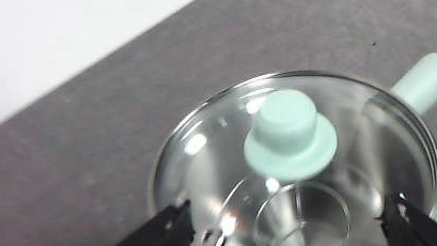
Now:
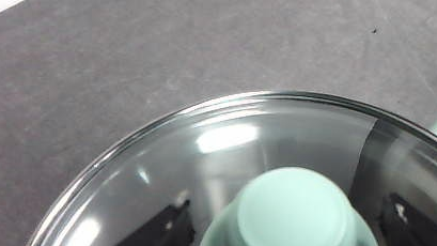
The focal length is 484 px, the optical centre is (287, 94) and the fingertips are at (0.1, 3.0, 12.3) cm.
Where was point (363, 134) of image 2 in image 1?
[342, 94]
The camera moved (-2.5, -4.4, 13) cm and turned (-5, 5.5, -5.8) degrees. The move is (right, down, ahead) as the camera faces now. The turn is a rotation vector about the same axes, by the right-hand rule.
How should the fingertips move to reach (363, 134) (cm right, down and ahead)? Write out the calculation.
Match in image 1: (342, 94)
Lens distortion: small
With the camera's turn undone = (342, 94) rotated by (5, -5.5, 5.8) degrees = (297, 55)
Disparity in y = 55 - 134 = -79 px
Pixels from centre = 55 - 94 = -39 px
Depth = (focal length * move down - pixels from centre * move ahead) / disparity = (484 * (-4.4) - (-39) * 13) / (-79) = (-2129.6 - (-507)) / (-79) = -1622.6 / (-79) = 20.5 cm
Right of the camera = (x - centre x) * depth / focal length = (363 - 287) * 20.5 / 484 = 3.2 cm
Down from the camera = (y - centre y) * depth / focal length = (134 - 94) * 20.5 / 484 = 1.7 cm
Offset = (right, down, depth) - fingertips = (3.2, 1.7, 20.5) - (0.1, 3.0, 12.3) = (3.1, -1.3, 8.2) cm
Between the fingers? no
